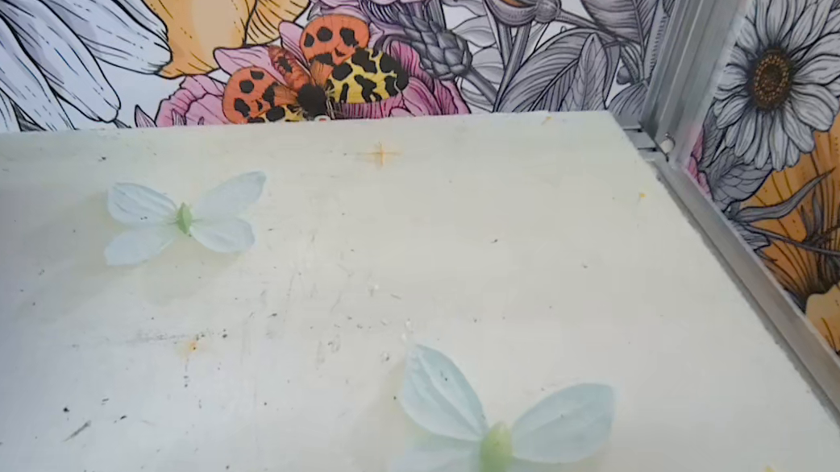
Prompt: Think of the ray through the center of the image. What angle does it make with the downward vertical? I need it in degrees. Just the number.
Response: 50

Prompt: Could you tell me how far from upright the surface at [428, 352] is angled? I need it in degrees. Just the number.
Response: 90

